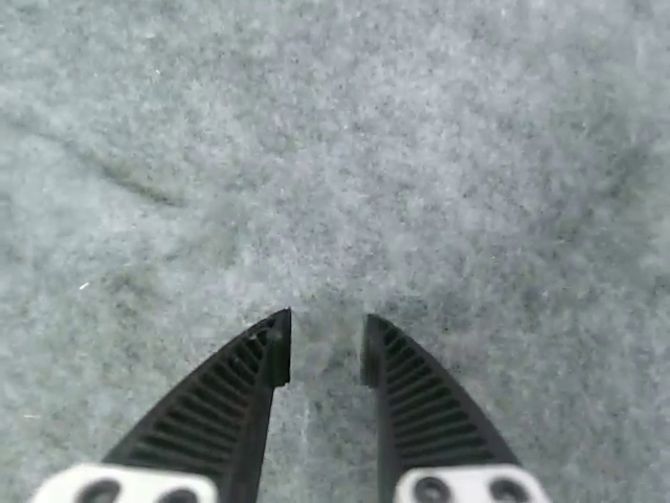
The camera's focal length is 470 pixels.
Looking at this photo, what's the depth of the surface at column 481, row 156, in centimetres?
approximately 14.7 cm
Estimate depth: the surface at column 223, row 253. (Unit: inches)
approximately 5.6 in
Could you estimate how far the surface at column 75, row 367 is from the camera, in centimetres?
approximately 13.7 cm
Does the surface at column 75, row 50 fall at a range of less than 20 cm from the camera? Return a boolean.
true
